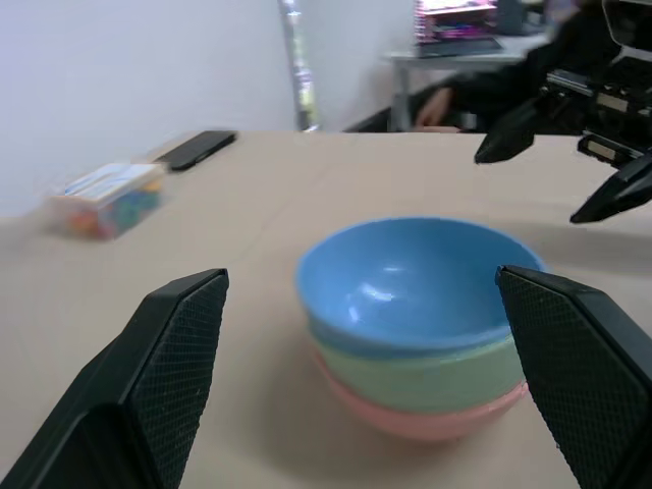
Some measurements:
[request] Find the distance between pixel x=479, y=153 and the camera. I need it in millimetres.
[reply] 328
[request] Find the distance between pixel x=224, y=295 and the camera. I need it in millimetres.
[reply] 100
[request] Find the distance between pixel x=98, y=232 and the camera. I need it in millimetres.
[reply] 485
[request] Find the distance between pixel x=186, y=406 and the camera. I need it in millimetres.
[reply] 74
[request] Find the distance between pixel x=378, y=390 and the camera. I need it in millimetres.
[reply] 200
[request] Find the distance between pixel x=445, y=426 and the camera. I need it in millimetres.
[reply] 199
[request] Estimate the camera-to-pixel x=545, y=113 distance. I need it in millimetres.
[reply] 297
